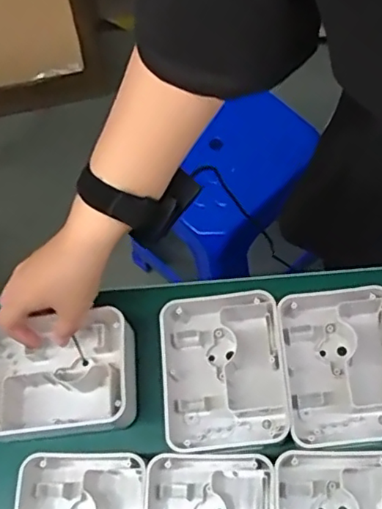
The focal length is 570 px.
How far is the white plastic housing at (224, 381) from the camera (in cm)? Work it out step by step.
Opposite edges: (225, 294), (224, 450)
Real size ≈ 13.4 cm
Size in the image = √((225 − 224)² + (450 − 294)²) = 156 px
Depth = focal length × real size ÷ size in the image = 570 × 13.4 ÷ 156 = 49.0 cm
